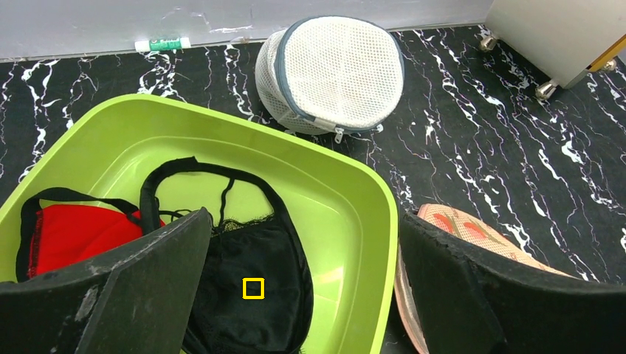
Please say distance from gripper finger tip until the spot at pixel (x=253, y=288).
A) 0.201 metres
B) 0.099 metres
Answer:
A
